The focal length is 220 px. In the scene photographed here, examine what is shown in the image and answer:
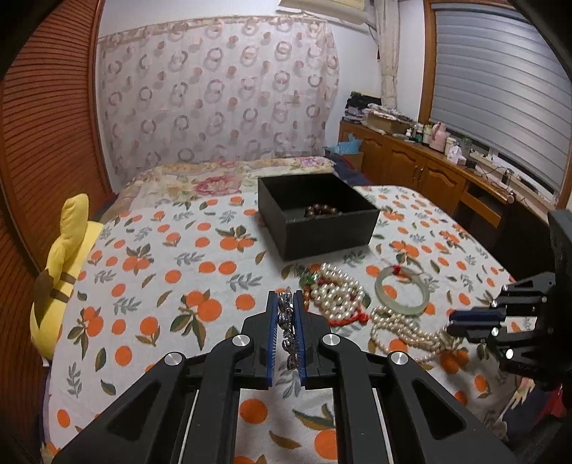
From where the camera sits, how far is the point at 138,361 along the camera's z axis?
0.468ft

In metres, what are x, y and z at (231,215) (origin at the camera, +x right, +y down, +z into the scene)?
(-0.085, -0.044, 0.337)

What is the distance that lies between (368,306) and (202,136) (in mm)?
2085

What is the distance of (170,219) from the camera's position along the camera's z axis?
0.320 meters

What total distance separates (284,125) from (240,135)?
0.443 m

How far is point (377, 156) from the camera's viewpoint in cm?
172.7

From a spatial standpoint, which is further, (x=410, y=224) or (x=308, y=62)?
(x=308, y=62)

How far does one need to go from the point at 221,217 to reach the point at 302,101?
2051 millimetres

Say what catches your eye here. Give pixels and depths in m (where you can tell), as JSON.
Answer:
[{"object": "wooden slatted wall", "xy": [43, 143]}, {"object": "dark bead bracelet", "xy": [322, 211]}, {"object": "green jade bangle", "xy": [402, 296]}, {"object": "orange-print cloth", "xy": [161, 286], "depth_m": 0.215}, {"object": "wooden cabinet", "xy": [411, 161], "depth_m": 1.387}, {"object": "silver chain", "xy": [286, 321]}]

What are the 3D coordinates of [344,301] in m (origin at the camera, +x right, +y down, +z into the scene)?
(0.059, 0.058, 0.210)

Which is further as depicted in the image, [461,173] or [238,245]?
[461,173]

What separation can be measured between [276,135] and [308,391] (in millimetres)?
2217

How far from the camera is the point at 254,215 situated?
0.339 metres

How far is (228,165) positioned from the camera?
1.339 meters

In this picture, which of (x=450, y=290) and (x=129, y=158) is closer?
(x=450, y=290)

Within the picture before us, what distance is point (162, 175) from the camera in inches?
44.07

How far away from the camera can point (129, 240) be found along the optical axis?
0.896 ft

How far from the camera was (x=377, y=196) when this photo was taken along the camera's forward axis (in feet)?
1.413
